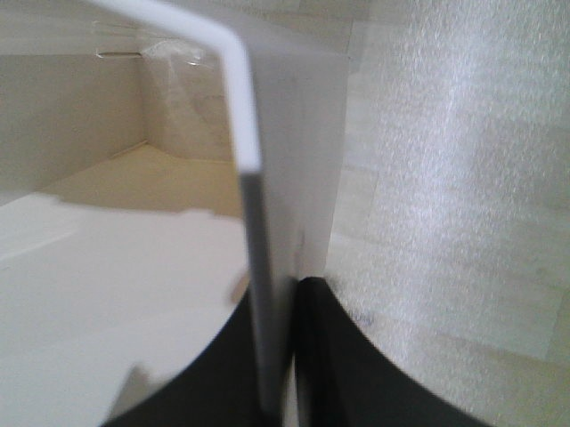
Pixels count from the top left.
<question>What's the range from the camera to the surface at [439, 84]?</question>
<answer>773 millimetres</answer>
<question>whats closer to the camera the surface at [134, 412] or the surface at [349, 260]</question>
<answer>The surface at [134, 412]</answer>
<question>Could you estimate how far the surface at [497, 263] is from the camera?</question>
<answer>756 millimetres</answer>
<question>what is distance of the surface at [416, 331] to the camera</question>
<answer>790 millimetres</answer>
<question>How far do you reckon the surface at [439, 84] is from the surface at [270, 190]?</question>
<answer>772 millimetres</answer>
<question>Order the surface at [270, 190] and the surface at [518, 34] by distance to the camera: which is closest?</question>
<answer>The surface at [270, 190]</answer>
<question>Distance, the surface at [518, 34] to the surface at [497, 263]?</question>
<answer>385 millimetres</answer>
